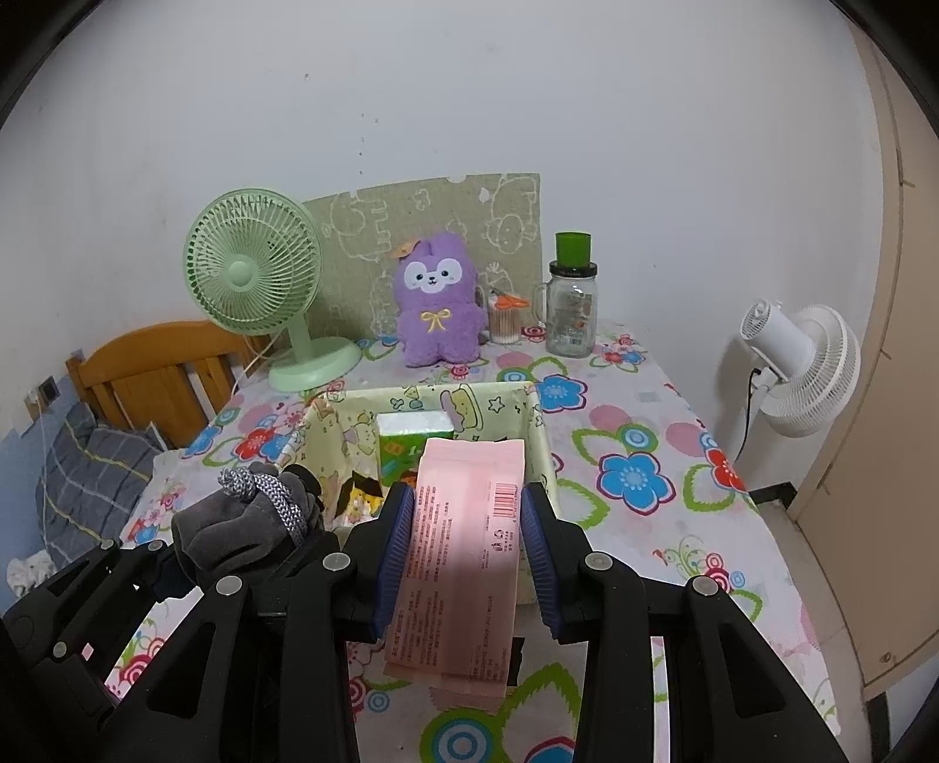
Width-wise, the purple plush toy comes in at 12 cm.
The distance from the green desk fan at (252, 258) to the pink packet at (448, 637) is 47 cm.
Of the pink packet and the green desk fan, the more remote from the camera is the green desk fan.
